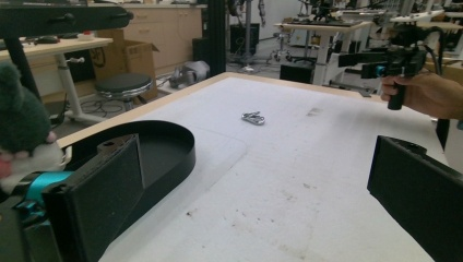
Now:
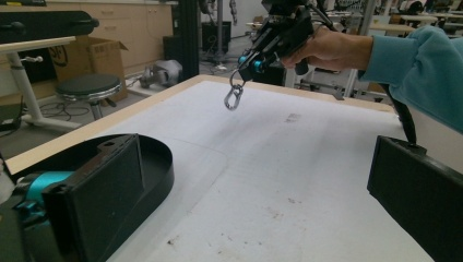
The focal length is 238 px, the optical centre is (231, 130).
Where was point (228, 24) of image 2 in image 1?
[257, 26]
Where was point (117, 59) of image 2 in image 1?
[149, 60]
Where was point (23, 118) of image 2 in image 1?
[66, 114]
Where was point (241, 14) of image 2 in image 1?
[270, 16]
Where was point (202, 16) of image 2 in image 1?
[231, 19]
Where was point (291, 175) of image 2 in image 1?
[308, 163]
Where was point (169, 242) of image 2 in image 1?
[188, 214]
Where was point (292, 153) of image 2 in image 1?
[311, 144]
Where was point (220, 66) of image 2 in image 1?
[247, 67]
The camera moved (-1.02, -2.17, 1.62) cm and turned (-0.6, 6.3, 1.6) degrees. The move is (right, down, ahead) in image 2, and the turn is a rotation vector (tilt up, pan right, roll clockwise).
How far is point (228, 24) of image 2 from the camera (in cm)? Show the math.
Same point in image 1: (257, 26)
Lens distortion: small
Without the rotation = (257, 26) rotated by (0.6, -6.3, -1.6) degrees = (228, 23)
Parallax in y = 23 − 24 = -1 px, too small to triangulate
Estimated depth ≈ 372.8 cm
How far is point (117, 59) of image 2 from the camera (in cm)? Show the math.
Same point in image 1: (149, 60)
Lens distortion: small
Without the rotation = (149, 60) rotated by (0.6, -6.3, -1.6) degrees = (116, 57)
Parallax in y = 57 − 59 = -2 px, too small to triangulate
Estimated depth ≈ 205.2 cm
